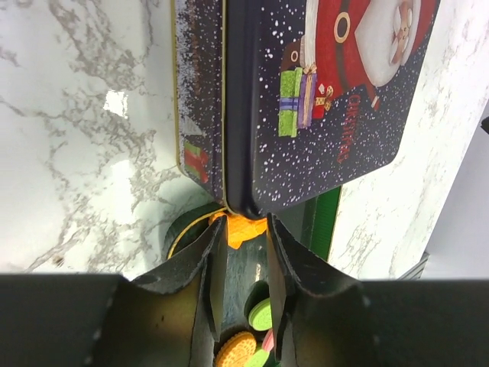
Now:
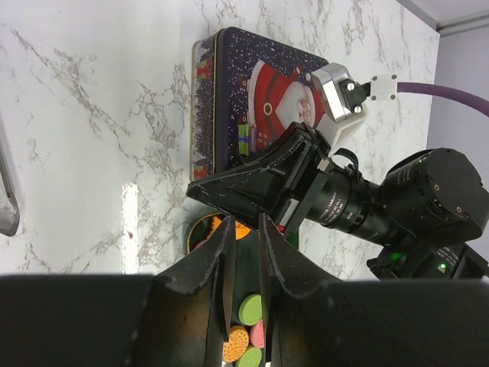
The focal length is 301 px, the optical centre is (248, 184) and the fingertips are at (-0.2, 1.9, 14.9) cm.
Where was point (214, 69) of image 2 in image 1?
out of view
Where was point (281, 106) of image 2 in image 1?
[366, 20]
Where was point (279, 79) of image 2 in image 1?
out of view
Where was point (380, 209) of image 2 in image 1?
out of view
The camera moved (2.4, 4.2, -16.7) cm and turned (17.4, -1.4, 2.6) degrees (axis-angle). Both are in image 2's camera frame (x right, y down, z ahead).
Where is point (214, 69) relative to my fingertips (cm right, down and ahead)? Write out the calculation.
Match in image 1: out of view, so can't triangulate
Depth by eye ≈ 29.6 cm
Right of the camera = (x - centre x) · depth / focal length = (214 - 248) · 29.6 / 301 = -3.3 cm
Down from the camera = (y - centre y) · depth / focal length = (69 - 184) · 29.6 / 301 = -11.3 cm
Offset = (right, down, depth) - fingertips = (-3.3, -11.3, 29.6) - (-0.2, 1.9, 14.9) = (-3.1, -13.2, 14.7) cm
Is that point where the fingertips would close? no
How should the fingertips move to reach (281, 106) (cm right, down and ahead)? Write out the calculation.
Match in image 1: (366, 20)
Lens distortion: small
Corrected for the turn = (366, 20) rotated by (-17.4, 1.4, -2.6) degrees = (356, 119)
Parallax in x = 356 - 281 = 75 px
Pixels from centre = 356 - 248 = 108 px
Depth = (focal length · move right - pixels from centre · move ahead) / parallax = (301 · 2.4 - 108 · (-16.7)) / 75 = (722.4 - (-1803.6)) / 75 = 2526 / 75 = 33.7 cm
Right of the camera = (x - centre x) · depth / focal length = (281 - 248) · 33.7 / 301 = 3.7 cm
Down from the camera = (y - centre y) · depth / focal length = (106 - 184) · 33.7 / 301 = -8.7 cm
Offset = (right, down, depth) - fingertips = (3.7, -8.7, 33.7) - (-0.2, 1.9, 14.9) = (3.9, -10.6, 18.8) cm
Is that point where the fingertips would close? no
